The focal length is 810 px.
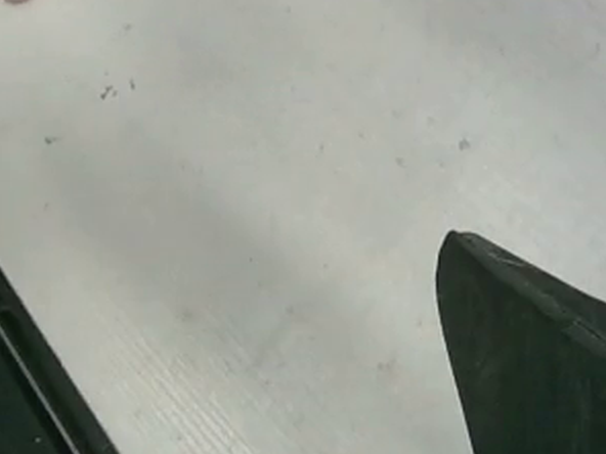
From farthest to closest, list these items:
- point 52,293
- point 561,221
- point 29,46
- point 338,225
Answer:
point 29,46
point 52,293
point 338,225
point 561,221

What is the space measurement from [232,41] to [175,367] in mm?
176

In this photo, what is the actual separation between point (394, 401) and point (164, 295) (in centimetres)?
12.2

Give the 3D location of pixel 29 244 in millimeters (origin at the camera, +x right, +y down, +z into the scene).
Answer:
(-150, 10, 432)

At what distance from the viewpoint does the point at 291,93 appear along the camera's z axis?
0.417m

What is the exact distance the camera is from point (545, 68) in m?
0.387

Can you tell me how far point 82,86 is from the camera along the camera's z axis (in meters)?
0.453

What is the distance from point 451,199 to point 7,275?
23.8 cm

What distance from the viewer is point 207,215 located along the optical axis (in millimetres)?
410

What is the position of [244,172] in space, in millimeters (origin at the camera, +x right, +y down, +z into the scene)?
(-30, -28, 411)

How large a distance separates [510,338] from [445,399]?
248mm

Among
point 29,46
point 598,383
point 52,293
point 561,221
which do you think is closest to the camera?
point 598,383

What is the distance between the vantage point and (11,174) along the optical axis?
0.449 metres

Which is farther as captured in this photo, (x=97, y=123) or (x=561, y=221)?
(x=97, y=123)

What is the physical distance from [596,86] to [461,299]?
273 mm

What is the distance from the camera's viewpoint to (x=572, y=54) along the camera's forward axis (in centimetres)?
38.6

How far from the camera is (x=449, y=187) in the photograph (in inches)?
15.07

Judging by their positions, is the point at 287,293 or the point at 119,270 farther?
the point at 119,270

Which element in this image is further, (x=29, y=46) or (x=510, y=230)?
(x=29, y=46)

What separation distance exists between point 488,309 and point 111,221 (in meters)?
0.323

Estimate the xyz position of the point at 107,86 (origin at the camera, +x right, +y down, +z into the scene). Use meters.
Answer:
(-0.112, -0.080, 0.448)

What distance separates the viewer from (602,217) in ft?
1.189

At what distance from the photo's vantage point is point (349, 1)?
16.71 inches
